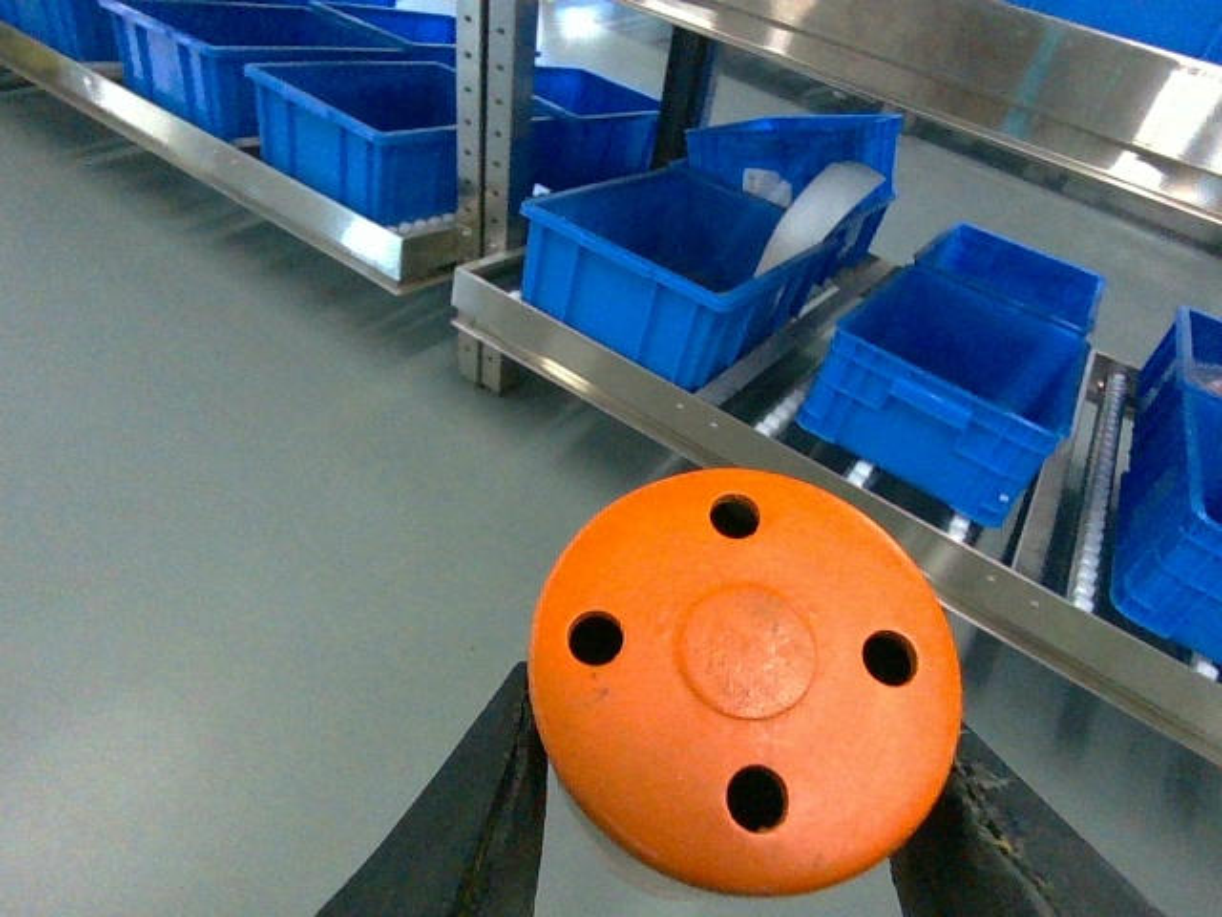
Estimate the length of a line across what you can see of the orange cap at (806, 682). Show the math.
Actual size ≈ 4.1 cm
Endpoints: (531, 682), (957, 682)
Size in pixels = 957 - 531 = 426 px
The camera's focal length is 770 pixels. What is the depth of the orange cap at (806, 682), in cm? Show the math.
Depth = focal length · actual size / size in pixels = 770 · 4.1 / 426 = 7.4 cm
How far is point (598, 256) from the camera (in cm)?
108.6
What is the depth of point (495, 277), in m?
1.282
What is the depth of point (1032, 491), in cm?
114.3
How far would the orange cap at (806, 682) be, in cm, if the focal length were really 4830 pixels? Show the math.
Depth = focal length · actual size / size in pixels = 4830 · 4.1 / 426 = 46.5 cm
